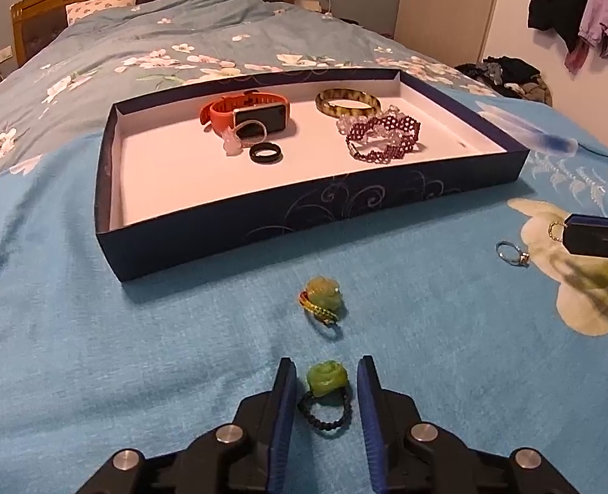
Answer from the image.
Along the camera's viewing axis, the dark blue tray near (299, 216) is 7.0 in out.
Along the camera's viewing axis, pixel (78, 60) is 28.4 in out.
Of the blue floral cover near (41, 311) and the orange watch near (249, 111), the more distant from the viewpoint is the orange watch.
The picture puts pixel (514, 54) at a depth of 55.8 in.
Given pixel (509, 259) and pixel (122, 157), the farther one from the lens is pixel (122, 157).
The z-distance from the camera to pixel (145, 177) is 8.7 in.
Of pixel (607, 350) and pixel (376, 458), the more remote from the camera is pixel (607, 350).
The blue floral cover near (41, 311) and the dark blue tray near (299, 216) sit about 5.8 in from each other.
